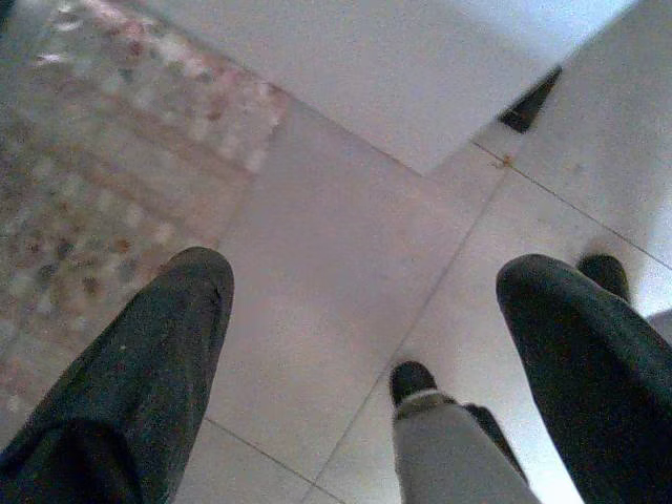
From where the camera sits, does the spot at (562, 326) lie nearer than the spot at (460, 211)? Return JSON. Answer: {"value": true}
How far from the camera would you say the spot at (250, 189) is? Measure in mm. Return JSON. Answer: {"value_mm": 651}
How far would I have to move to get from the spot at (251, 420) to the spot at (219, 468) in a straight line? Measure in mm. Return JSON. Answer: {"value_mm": 90}
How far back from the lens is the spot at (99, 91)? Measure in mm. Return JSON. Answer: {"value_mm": 649}
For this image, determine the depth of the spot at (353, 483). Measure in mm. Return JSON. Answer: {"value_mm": 662}
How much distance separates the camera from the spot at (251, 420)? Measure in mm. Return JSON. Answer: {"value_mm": 657}
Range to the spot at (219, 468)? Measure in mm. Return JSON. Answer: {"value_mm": 658}
